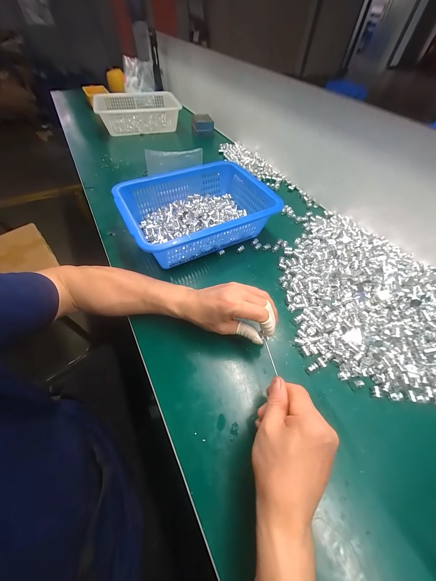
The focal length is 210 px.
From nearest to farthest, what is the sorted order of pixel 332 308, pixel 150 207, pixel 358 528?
1. pixel 358 528
2. pixel 332 308
3. pixel 150 207

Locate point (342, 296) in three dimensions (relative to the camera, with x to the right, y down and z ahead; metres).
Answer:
(0.225, 0.010, 0.383)

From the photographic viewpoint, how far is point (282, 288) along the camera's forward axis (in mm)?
420

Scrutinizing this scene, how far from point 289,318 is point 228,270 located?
159mm

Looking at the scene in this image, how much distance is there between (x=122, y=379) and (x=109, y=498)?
209mm

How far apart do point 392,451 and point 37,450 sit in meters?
0.437

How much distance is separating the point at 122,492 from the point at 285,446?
0.343m

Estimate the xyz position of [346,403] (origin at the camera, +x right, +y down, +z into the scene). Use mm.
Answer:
(188, 165, 311)

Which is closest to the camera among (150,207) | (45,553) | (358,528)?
(45,553)

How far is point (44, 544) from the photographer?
20.1cm

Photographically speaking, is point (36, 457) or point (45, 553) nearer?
point (45, 553)

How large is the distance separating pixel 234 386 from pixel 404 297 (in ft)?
1.024

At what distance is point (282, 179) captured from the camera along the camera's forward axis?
663 mm

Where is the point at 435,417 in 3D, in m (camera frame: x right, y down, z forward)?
(0.304, 0.178, 0.298)

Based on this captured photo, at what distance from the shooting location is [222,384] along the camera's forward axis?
316 millimetres

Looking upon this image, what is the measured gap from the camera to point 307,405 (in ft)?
0.739

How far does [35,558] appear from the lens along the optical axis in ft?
0.616

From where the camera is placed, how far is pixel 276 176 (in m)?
0.674

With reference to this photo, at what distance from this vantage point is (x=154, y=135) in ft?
2.694

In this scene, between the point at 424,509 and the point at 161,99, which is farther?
the point at 161,99

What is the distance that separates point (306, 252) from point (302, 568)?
17.78 inches

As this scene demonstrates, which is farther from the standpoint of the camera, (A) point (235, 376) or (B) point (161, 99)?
(B) point (161, 99)

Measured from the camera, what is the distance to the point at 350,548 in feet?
0.748
